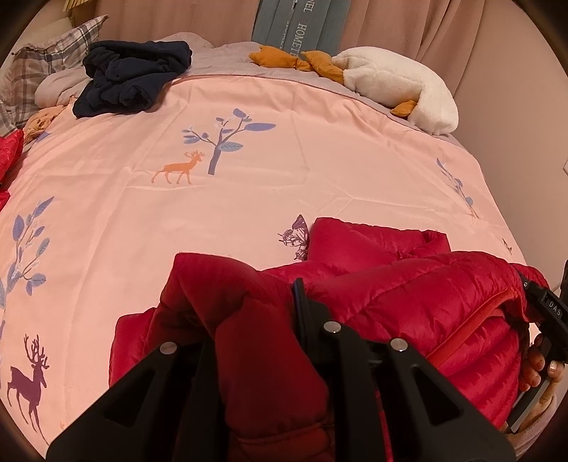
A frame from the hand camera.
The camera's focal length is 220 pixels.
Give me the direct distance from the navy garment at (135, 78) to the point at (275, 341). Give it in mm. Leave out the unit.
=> 525
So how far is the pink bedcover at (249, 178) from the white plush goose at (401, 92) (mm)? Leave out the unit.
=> 599
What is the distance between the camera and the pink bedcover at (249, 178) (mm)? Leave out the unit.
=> 274
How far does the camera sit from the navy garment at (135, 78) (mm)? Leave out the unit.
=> 297
